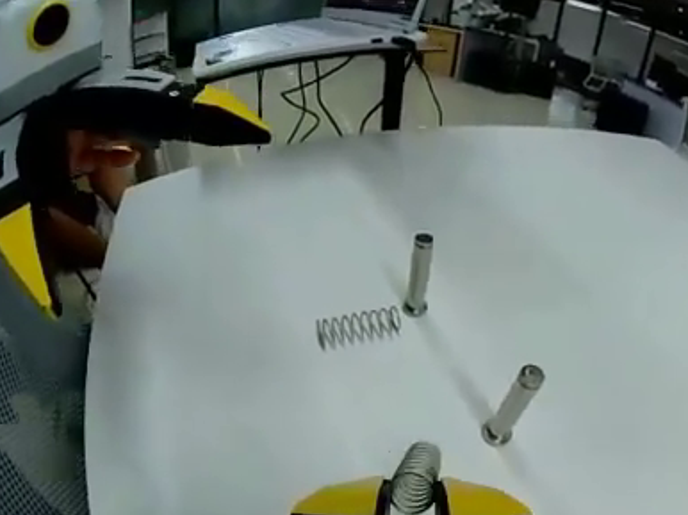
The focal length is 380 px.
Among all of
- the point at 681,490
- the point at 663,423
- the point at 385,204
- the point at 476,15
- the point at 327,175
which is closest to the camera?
the point at 681,490

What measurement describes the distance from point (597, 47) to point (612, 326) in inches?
236.37

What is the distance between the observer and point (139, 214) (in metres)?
0.375

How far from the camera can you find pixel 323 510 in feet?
0.260

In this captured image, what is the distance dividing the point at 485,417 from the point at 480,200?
247 mm

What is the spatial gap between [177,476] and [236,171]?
1.136 ft

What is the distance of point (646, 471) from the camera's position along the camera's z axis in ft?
0.459

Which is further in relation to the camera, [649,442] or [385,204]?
[385,204]

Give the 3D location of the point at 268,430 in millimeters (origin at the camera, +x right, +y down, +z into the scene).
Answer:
(-43, 90, 184)

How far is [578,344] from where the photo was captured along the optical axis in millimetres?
220

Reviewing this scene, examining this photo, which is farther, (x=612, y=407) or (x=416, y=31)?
(x=416, y=31)

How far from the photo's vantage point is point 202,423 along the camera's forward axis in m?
0.187

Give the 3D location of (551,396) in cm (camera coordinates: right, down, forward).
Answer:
(12.3, 8.1, 19.0)

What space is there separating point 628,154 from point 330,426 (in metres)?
0.751

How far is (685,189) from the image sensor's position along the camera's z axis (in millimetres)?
483

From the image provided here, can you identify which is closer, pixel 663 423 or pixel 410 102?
pixel 663 423

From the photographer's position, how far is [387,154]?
1.513ft

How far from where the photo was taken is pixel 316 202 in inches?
14.44

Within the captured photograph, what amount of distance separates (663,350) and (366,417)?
239 millimetres

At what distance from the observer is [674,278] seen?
10.96 inches

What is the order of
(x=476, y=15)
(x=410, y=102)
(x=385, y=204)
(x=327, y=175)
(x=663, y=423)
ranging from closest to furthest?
(x=663, y=423) < (x=385, y=204) < (x=327, y=175) < (x=410, y=102) < (x=476, y=15)

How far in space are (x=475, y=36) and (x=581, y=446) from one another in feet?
17.019

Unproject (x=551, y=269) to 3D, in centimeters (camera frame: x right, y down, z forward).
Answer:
(17.3, 0.6, 28.3)
